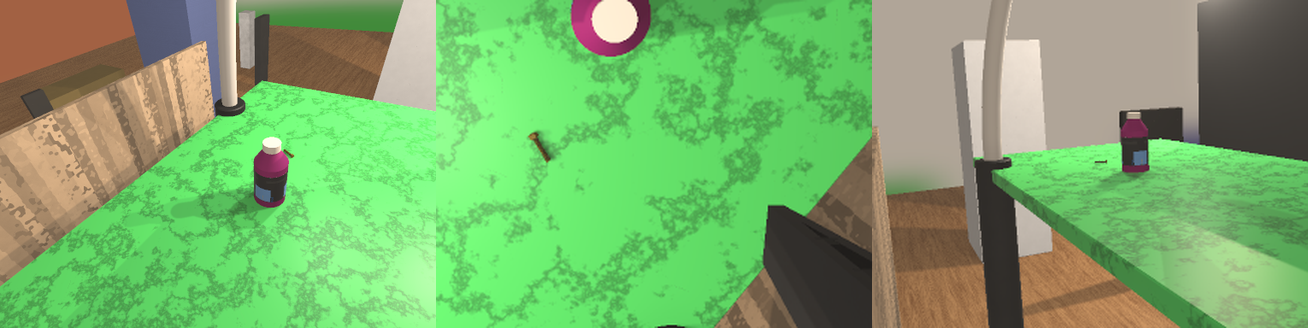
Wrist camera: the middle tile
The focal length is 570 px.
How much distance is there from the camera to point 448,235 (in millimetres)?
538

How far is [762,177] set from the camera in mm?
563

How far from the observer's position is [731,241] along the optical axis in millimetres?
580

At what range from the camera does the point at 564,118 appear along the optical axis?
51.9cm

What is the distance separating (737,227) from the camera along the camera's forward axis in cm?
57.6

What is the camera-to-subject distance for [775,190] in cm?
56.9

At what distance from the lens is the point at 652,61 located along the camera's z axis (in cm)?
51.4
